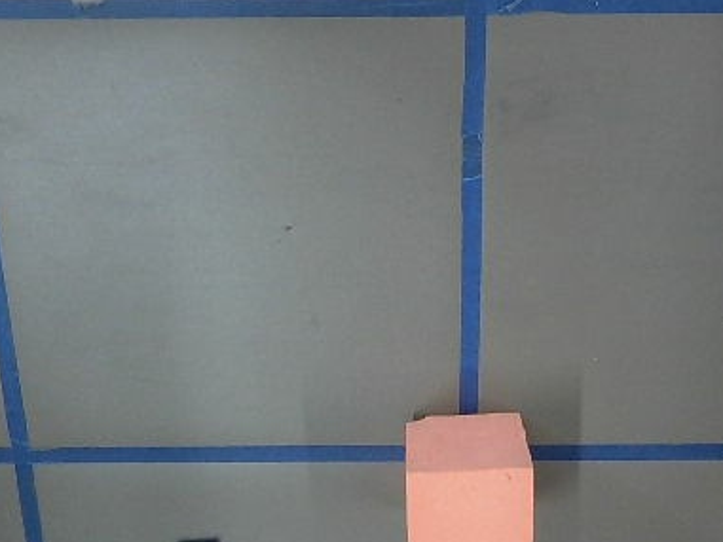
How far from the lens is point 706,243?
439mm

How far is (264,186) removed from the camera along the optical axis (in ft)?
1.46

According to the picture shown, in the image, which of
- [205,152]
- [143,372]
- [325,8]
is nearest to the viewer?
[325,8]

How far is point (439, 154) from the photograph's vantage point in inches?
17.06

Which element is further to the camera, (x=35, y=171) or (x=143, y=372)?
(x=143, y=372)

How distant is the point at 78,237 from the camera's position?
1.509ft

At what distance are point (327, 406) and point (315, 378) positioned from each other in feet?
0.06

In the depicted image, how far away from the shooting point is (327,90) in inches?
16.79

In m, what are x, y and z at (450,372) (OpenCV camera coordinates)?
(0.048, 0.054, 0.471)

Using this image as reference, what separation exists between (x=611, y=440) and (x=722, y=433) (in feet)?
0.20

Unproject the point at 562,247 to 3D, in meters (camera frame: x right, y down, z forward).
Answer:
(0.103, -0.012, 0.445)

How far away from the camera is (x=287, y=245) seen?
454 mm

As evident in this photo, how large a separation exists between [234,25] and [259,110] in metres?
0.04

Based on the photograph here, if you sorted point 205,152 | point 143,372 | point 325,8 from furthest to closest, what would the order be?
1. point 143,372
2. point 205,152
3. point 325,8

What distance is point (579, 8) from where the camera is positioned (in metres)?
0.41

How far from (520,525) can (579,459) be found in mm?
72

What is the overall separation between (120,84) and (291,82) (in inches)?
3.26

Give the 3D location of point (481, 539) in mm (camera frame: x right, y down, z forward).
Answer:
(58, 130, 432)

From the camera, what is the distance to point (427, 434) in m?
0.46

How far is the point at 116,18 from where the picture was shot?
42.3 centimetres

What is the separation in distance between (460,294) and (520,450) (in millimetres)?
84

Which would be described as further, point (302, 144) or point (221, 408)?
point (221, 408)

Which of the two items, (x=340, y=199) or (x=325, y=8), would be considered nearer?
(x=325, y=8)
